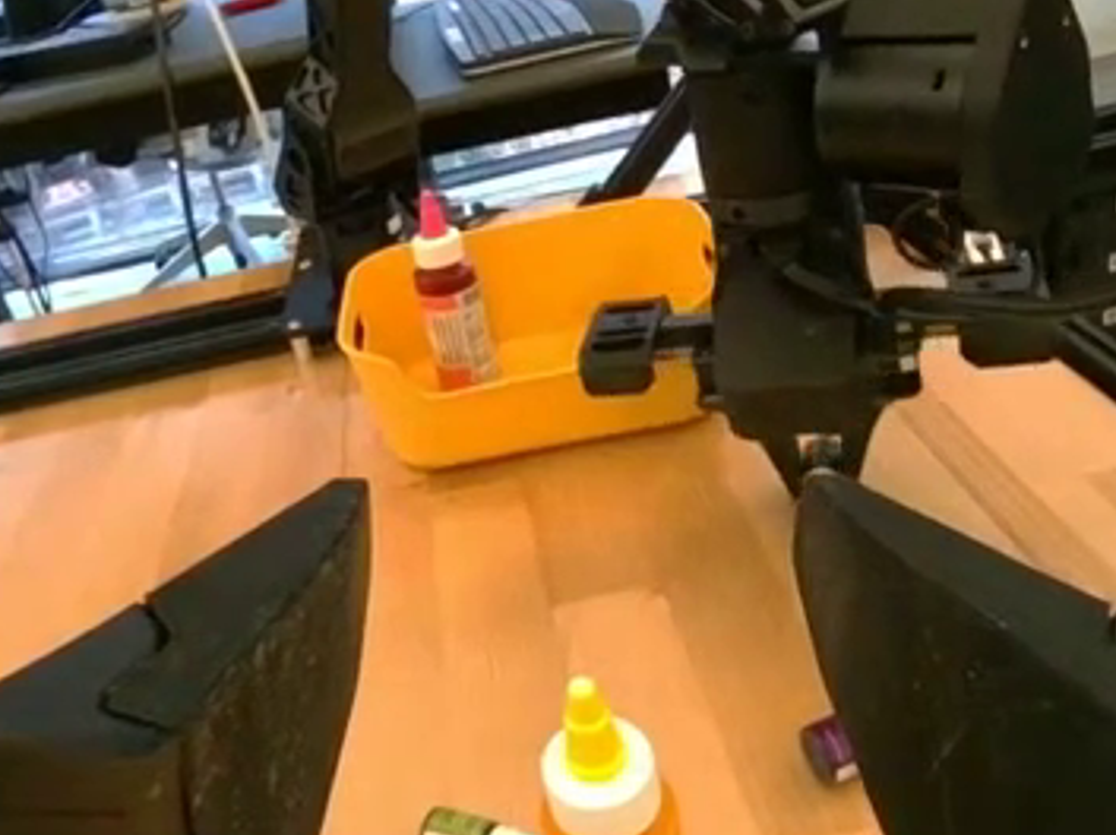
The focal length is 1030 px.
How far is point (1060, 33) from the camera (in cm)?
30.9
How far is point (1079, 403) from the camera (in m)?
0.487
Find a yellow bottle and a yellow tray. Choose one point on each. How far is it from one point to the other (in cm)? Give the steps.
Yellow bottle: pixel (608, 801), depth ≈ 23.5 cm
Yellow tray: pixel (608, 254), depth ≈ 61.1 cm
Gap across the image ≈ 16.8 cm
Depth gap = 61.1 - 23.5 = 37.6 cm
Straight-line distance = √(gap across the image² + depth gap²) = √(16.8² + 37.6²) = 41.2 cm
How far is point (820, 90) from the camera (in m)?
0.348
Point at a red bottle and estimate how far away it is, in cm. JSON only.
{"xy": [447, 279], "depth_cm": 53.1}
